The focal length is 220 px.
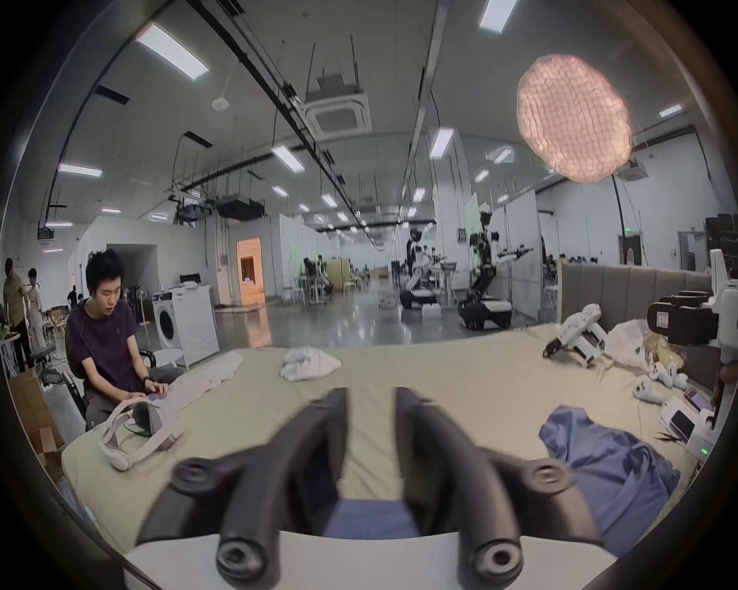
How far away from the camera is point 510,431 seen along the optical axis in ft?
1.21

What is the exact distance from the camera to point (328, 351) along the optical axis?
104.3 centimetres

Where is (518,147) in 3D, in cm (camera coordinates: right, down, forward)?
(505.2, -502.1, 507.5)

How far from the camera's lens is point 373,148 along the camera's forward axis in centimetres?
585.6

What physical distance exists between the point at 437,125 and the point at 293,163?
411.9cm

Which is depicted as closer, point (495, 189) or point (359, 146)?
point (359, 146)

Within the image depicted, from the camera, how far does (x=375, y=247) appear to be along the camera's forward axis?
7327mm

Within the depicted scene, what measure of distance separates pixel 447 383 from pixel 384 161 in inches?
294.80

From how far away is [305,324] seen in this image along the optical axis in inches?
148.38

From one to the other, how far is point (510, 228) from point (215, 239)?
26.432 feet

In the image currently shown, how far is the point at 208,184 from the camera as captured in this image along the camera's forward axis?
5387 millimetres

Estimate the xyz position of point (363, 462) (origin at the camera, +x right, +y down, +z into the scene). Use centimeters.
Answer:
(-1.3, 34.1, 35.9)

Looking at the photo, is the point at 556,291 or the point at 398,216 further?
the point at 398,216

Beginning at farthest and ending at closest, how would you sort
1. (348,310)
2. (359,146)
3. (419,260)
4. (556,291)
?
1. (359,146)
2. (348,310)
3. (419,260)
4. (556,291)

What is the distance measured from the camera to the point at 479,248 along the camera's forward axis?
2.58 meters

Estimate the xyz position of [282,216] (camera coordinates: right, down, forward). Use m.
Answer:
(-2.907, -2.665, 6.633)

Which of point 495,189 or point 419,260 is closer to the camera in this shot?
point 419,260

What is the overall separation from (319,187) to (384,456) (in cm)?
803.5

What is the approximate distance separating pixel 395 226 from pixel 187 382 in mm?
7385

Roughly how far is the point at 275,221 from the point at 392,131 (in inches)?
181.39

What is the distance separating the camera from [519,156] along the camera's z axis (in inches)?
211.59

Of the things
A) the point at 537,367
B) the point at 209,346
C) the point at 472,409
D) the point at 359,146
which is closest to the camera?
the point at 472,409

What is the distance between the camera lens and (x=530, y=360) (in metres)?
0.68
